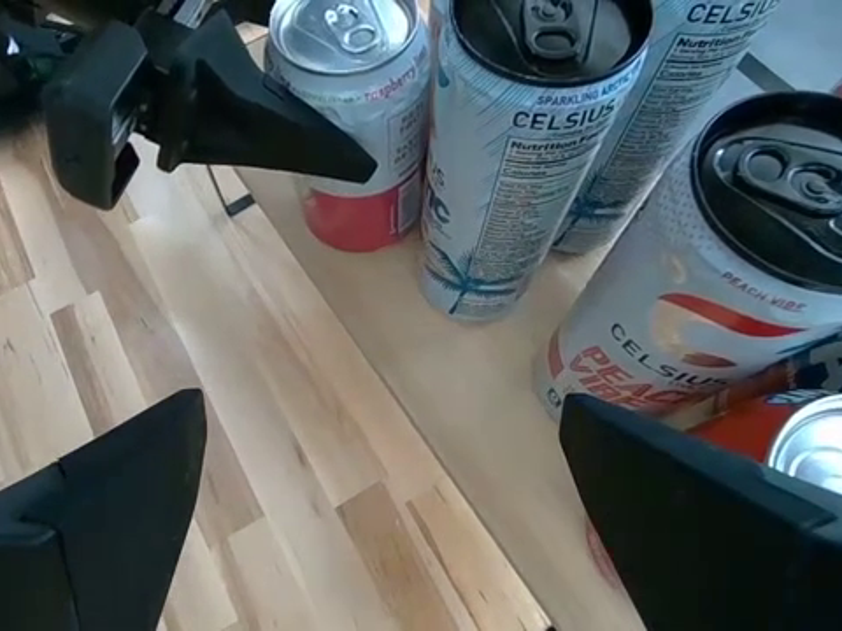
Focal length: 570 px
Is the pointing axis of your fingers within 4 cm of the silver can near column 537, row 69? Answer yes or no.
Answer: No.
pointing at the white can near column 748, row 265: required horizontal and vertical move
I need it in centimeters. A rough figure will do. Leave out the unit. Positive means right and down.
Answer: (8, -2)
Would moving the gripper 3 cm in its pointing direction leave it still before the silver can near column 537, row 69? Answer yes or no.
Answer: Yes.
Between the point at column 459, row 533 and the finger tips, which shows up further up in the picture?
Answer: The finger tips.
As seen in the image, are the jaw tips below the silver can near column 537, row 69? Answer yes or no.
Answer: Yes.
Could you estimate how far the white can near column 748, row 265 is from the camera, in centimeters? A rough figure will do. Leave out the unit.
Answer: 12
